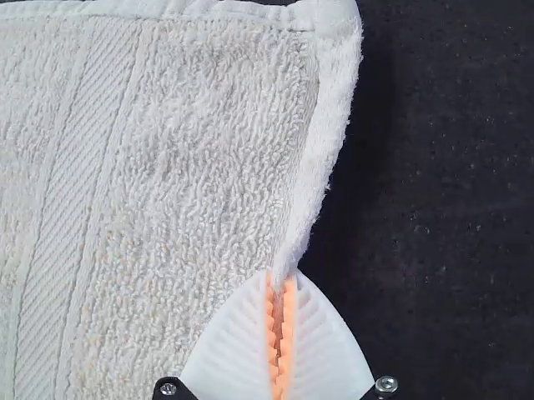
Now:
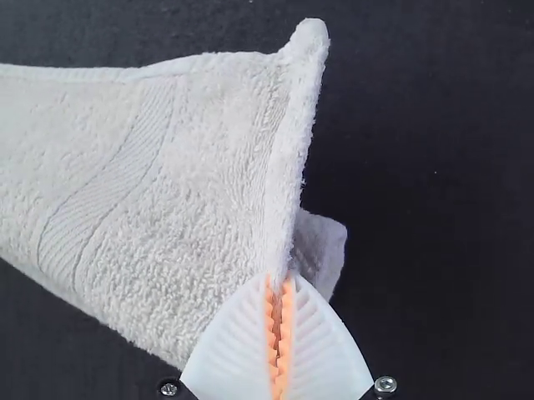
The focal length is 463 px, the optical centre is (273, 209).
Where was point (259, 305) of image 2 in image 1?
moved
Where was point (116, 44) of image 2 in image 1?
out of view
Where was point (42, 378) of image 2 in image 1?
out of view
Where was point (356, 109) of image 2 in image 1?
out of view
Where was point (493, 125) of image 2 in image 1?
out of view
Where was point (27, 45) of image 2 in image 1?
out of view
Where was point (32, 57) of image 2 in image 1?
out of view
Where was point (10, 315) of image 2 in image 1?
out of view
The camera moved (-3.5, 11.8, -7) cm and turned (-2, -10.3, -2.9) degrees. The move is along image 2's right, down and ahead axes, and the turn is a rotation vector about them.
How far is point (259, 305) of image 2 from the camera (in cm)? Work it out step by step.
Same point in image 1: it moved, so can't triangulate
Estimated depth ~ 13.1 cm
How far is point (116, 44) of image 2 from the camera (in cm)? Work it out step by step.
Same point in image 1: out of view, so can't triangulate
Estimated depth ~ 22.7 cm
